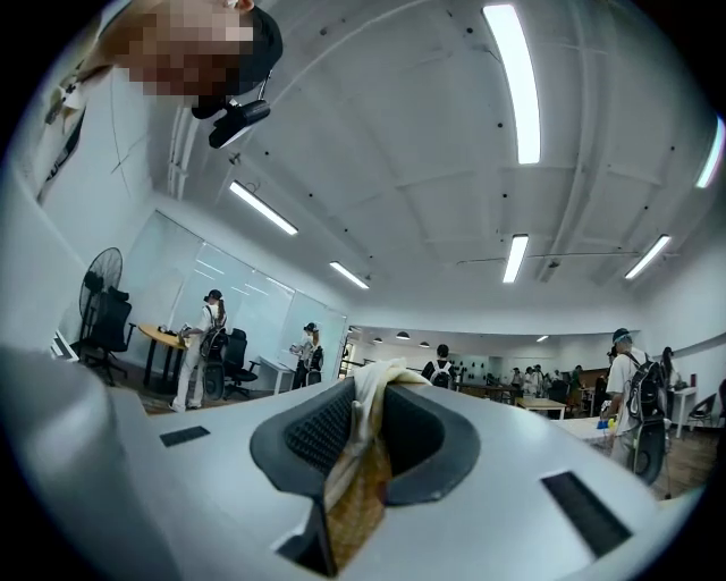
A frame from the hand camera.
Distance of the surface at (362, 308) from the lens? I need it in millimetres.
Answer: 6628
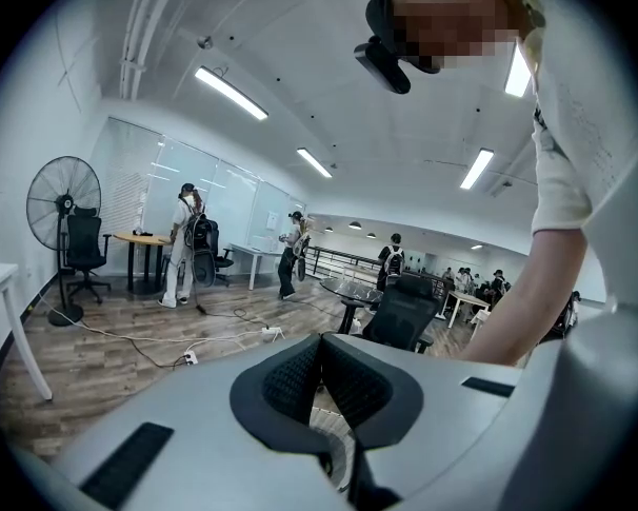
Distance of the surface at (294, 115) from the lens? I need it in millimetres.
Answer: 3064
